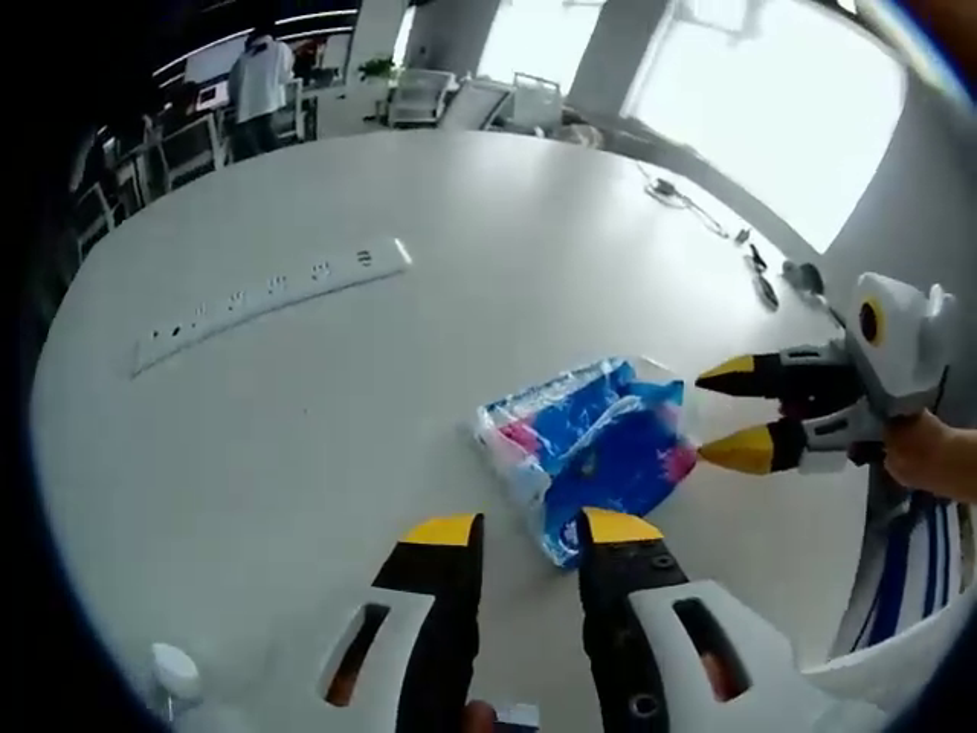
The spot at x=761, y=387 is 68 millimeters above the table.
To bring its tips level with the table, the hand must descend 47 millimeters.
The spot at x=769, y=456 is 74 millimeters above the table.
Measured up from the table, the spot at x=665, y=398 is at 32 millimeters.
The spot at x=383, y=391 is 0 millimeters above the table.
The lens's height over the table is 173 millimeters.
